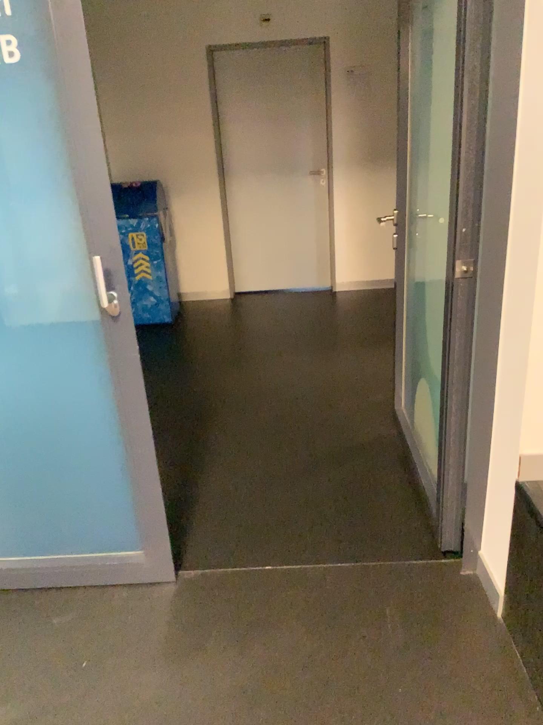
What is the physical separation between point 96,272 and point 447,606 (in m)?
1.44

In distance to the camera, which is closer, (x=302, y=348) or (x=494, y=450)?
(x=494, y=450)

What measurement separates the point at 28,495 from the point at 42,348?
55cm

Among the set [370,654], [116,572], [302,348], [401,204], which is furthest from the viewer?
[302,348]

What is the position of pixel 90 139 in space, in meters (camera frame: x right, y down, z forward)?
(-0.45, -0.54, 1.50)

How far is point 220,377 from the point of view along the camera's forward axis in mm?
3770

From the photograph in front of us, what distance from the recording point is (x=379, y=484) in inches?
101

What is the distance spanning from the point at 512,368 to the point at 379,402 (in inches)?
64.6

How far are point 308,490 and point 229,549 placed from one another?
1.64 ft

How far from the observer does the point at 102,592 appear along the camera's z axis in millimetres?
2018

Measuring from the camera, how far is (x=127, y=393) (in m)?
1.77

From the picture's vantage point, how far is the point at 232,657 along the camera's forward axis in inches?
68.5

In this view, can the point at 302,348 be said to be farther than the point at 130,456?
Yes

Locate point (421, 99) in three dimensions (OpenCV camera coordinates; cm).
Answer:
(60, -102, 242)

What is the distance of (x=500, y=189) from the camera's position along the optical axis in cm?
154

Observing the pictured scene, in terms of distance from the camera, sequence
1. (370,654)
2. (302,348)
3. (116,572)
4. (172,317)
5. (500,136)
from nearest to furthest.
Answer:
(500,136), (370,654), (116,572), (302,348), (172,317)

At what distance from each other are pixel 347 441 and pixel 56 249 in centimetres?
174

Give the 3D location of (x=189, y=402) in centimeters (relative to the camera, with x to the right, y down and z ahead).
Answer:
(-46, 27, 346)

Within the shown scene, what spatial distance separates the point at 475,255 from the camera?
1.65 meters

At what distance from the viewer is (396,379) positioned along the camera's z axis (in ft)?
9.55

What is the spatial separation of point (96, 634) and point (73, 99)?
5.02 feet

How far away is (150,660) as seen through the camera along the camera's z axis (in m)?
1.75

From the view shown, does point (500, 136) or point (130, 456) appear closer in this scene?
point (500, 136)
